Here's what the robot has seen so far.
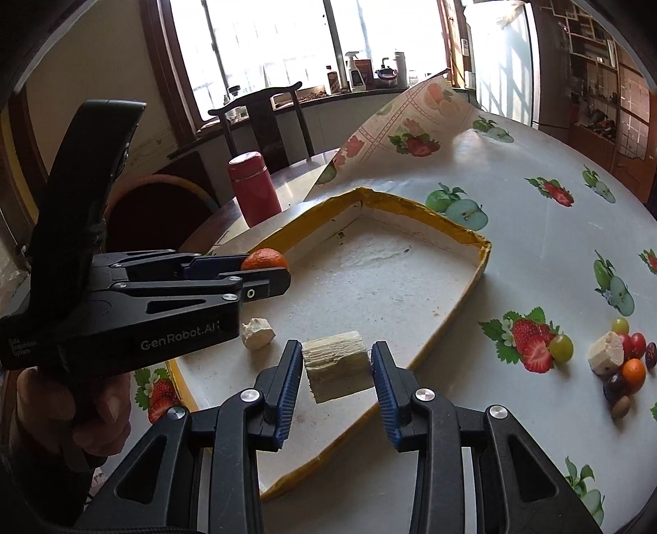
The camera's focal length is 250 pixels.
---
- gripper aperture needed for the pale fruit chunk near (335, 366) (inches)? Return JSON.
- {"answer_in": 1.2}
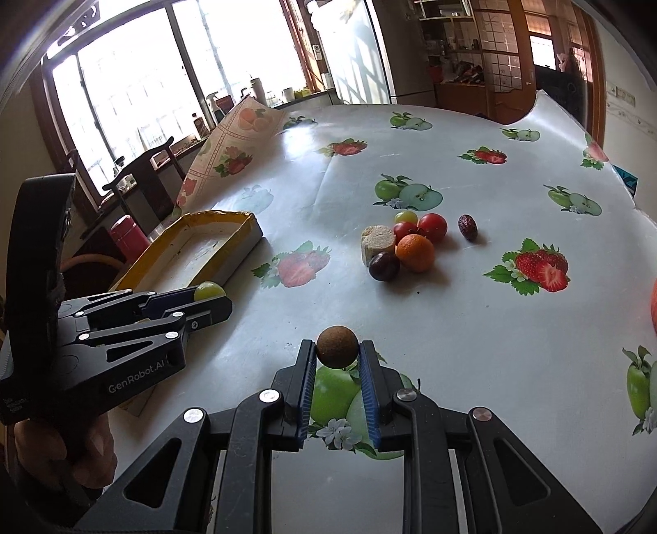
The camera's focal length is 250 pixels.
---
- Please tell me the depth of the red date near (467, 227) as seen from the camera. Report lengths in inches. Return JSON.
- {"answer_in": 8.9}
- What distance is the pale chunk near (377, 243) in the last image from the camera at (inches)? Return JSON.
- {"answer_in": 9.2}
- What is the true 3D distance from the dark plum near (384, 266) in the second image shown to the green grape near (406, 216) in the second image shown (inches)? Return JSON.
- {"answer_in": 3.2}
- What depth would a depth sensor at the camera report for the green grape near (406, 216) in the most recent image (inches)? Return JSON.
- {"answer_in": 10.2}
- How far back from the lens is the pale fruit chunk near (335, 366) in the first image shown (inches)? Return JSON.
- {"answer_in": 4.3}
